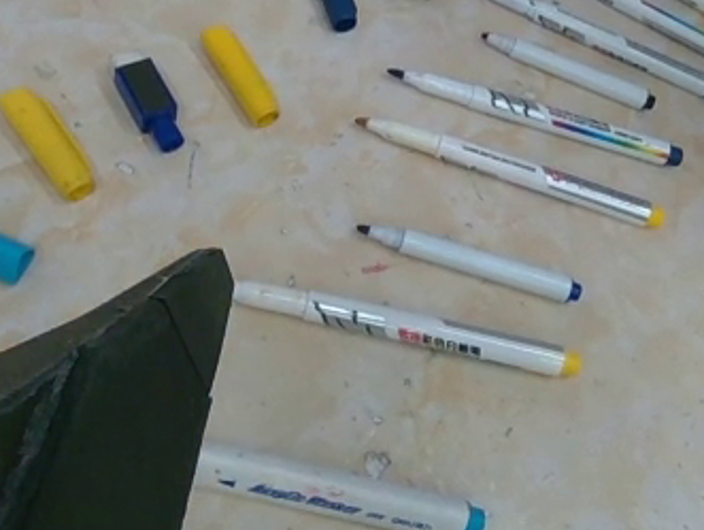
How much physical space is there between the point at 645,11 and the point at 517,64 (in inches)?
3.20

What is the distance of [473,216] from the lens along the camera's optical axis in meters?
0.320

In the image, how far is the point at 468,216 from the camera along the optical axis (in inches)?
12.58

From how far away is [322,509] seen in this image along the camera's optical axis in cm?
25.9

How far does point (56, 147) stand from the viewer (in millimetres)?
281

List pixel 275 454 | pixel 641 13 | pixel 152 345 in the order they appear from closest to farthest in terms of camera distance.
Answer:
pixel 152 345
pixel 275 454
pixel 641 13

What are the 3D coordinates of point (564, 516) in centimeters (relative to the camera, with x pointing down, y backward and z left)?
(8.3, -28.0, -7.1)

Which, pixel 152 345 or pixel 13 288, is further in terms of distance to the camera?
pixel 13 288

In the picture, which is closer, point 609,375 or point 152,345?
point 152,345

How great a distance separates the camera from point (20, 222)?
279mm

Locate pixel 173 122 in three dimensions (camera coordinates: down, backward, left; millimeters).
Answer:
(-50, -297, 62)

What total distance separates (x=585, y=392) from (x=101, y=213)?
0.587ft

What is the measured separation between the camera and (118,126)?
11.82 inches

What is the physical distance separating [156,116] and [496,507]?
6.84 inches

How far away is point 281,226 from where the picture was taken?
0.982 feet

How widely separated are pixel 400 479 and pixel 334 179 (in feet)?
0.358

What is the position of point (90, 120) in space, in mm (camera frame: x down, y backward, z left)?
(-51, -299, 90)

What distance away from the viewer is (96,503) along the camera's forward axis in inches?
4.23

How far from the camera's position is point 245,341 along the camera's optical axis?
28.0 centimetres

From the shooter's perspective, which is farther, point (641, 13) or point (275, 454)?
point (641, 13)

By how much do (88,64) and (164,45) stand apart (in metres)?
0.028

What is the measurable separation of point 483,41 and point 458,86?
1.51 inches

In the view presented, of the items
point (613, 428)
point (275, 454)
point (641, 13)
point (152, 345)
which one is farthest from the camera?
point (641, 13)
